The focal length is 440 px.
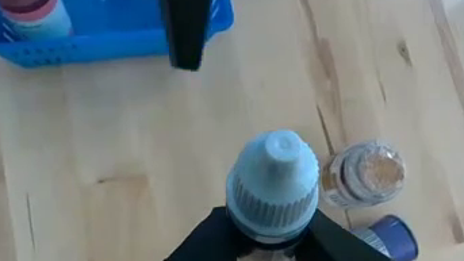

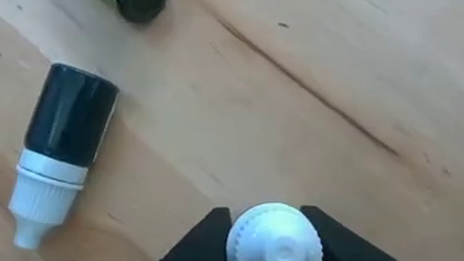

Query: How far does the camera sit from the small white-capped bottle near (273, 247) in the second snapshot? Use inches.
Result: The distance from the camera to the small white-capped bottle near (273, 247) in the second snapshot comes out to 3.0 inches.
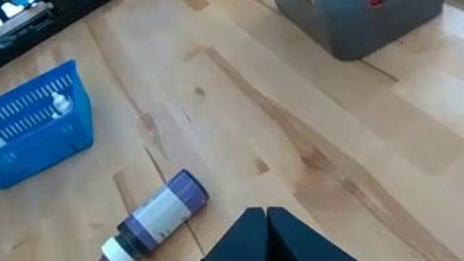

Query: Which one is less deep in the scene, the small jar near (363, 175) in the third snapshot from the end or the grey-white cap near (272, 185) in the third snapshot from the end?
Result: Of the small jar near (363, 175) in the third snapshot from the end and the grey-white cap near (272, 185) in the third snapshot from the end, the shallower in depth is the grey-white cap.
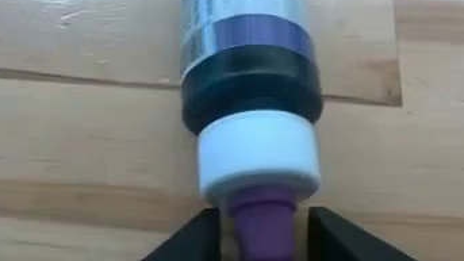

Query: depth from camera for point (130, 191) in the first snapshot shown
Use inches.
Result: Along the camera's viewing axis, point (130, 191) in the first snapshot shown is 11.5 inches out.
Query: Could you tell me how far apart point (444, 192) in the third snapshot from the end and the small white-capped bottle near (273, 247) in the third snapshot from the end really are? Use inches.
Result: Point (444, 192) in the third snapshot from the end and the small white-capped bottle near (273, 247) in the third snapshot from the end sit about 2.0 inches from each other.
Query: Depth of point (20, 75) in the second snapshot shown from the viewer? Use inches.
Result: The camera depth at point (20, 75) in the second snapshot shown is 5.3 inches.
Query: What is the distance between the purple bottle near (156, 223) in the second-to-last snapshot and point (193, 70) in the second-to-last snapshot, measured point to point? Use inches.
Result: Point (193, 70) in the second-to-last snapshot lies at a distance from the purple bottle near (156, 223) in the second-to-last snapshot of about 9.2 inches.
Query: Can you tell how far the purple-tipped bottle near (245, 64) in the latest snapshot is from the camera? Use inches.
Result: Along the camera's viewing axis, the purple-tipped bottle near (245, 64) in the latest snapshot is 3.8 inches out.
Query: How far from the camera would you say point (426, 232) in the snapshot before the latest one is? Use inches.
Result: The depth of point (426, 232) in the snapshot before the latest one is 11.7 inches.
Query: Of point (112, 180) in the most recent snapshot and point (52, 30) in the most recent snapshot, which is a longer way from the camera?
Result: Between point (52, 30) in the most recent snapshot and point (112, 180) in the most recent snapshot, the one that lies farther from the camera is point (52, 30) in the most recent snapshot.
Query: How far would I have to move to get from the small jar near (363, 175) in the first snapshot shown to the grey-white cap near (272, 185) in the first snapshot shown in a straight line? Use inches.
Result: A straight line from the small jar near (363, 175) in the first snapshot shown to the grey-white cap near (272, 185) in the first snapshot shown would be 8.0 inches long.
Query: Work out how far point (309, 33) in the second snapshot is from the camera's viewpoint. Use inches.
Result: From where the picture was taken, point (309, 33) in the second snapshot is about 4.7 inches away.
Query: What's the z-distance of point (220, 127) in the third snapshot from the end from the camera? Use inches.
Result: Looking through the camera, point (220, 127) in the third snapshot from the end is about 4.7 inches away.
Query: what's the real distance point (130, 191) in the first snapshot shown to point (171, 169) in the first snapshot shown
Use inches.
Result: The Euclidean distance from point (130, 191) in the first snapshot shown to point (171, 169) in the first snapshot shown measures 1.2 inches.
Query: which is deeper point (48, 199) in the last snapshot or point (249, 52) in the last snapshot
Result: Of point (48, 199) in the last snapshot and point (249, 52) in the last snapshot, the more distant from the viewpoint is point (48, 199) in the last snapshot.
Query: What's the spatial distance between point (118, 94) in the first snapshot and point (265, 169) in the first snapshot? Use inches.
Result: A string stretched from point (118, 94) in the first snapshot to point (265, 169) in the first snapshot would measure 9.8 inches.
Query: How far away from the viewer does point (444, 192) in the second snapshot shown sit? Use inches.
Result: The camera is separated from point (444, 192) in the second snapshot shown by 4.1 inches.
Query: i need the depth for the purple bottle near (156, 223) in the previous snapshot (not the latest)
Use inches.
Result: The distance from the camera to the purple bottle near (156, 223) in the previous snapshot (not the latest) is 13.8 inches.
